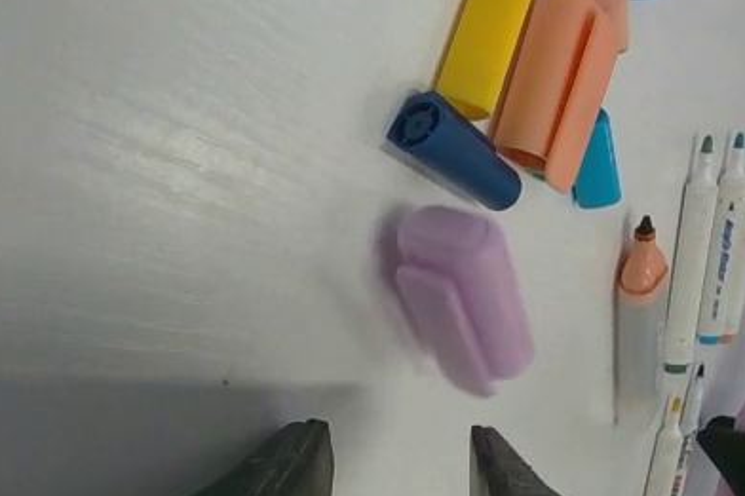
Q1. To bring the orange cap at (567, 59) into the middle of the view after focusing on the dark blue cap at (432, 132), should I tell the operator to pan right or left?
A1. Right

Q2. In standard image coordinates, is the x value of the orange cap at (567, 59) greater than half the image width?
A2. Yes

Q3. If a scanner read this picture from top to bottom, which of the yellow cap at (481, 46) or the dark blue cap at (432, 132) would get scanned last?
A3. The dark blue cap

